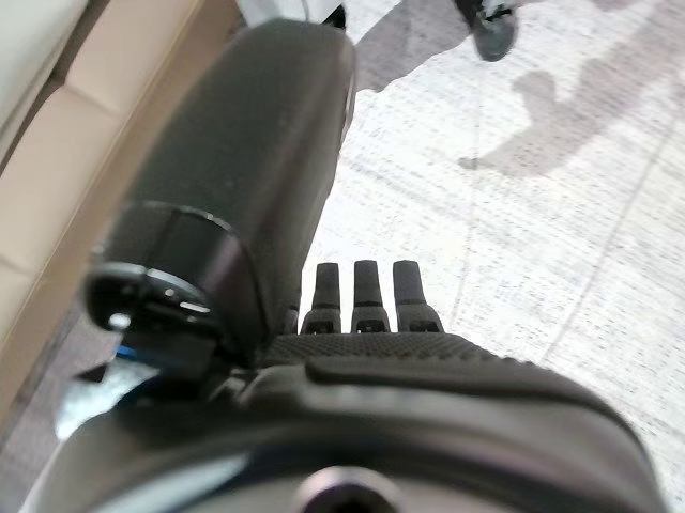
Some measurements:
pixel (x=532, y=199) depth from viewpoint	60 centimeters.
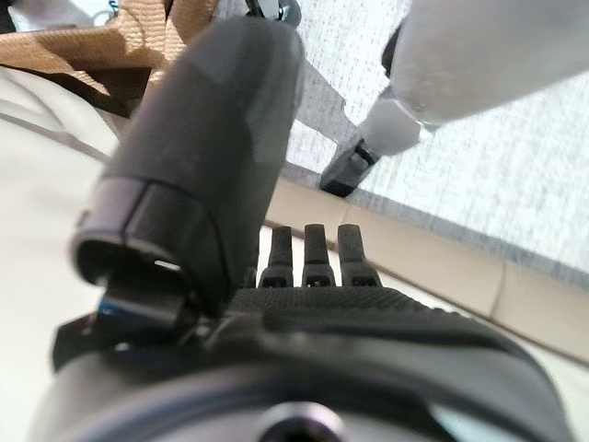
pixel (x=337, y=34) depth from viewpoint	60 centimeters.
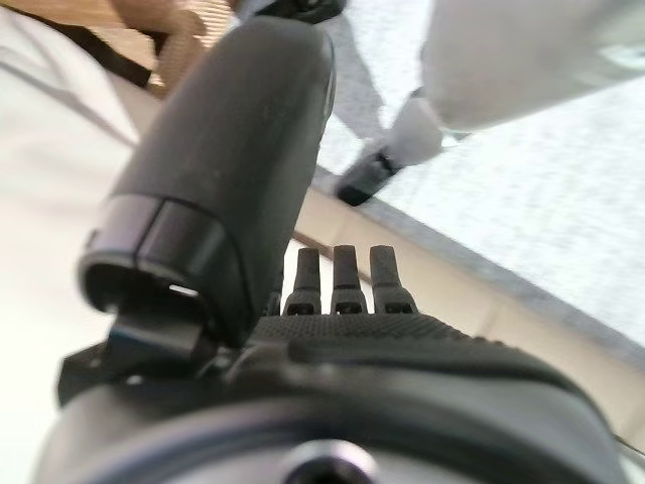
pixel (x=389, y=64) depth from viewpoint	61 centimeters.
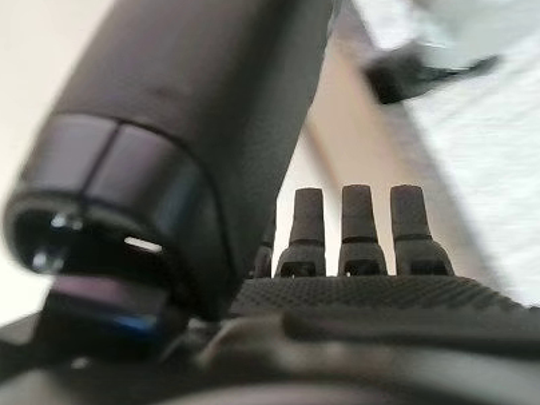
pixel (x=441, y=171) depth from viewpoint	61 centimeters.
